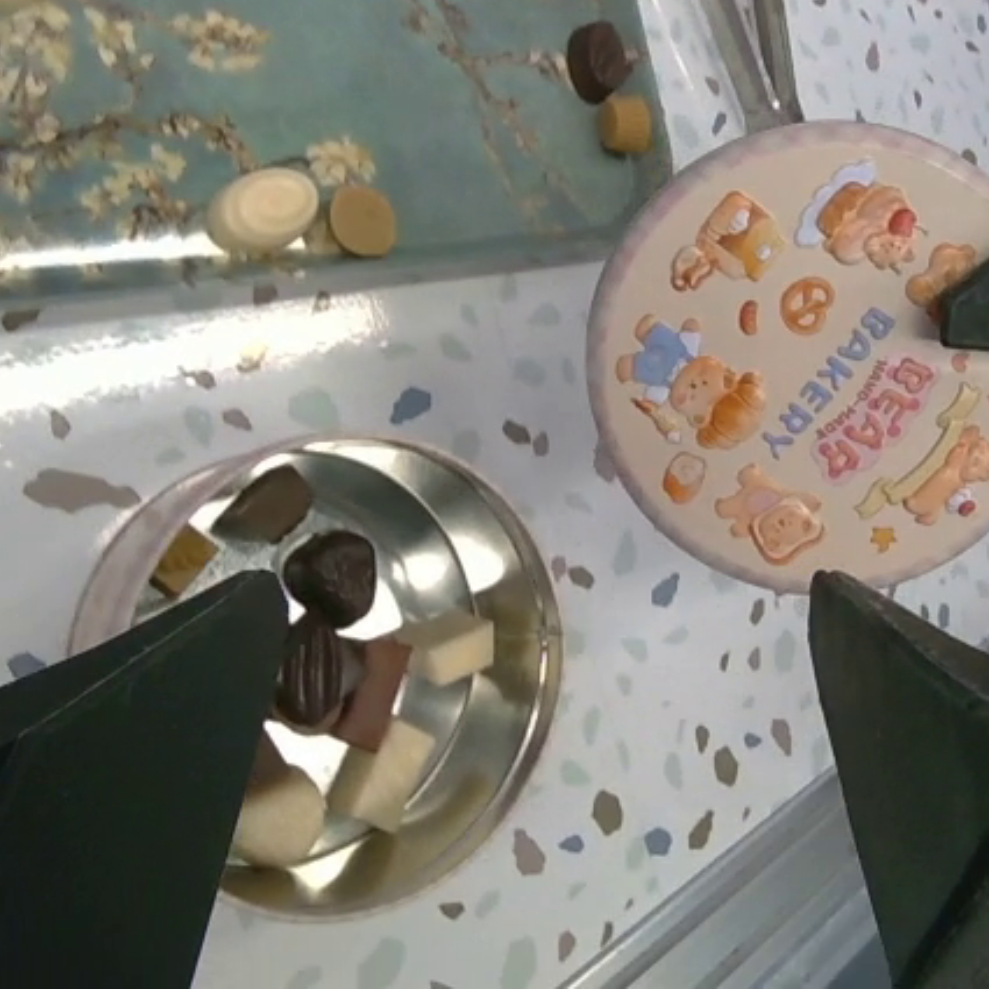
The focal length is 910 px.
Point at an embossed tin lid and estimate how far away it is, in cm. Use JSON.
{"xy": [792, 424], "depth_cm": 25.0}
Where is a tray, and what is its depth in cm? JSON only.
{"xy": [336, 24], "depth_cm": 33.4}
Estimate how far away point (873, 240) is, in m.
0.240
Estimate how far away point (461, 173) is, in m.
0.362
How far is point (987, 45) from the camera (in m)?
0.666
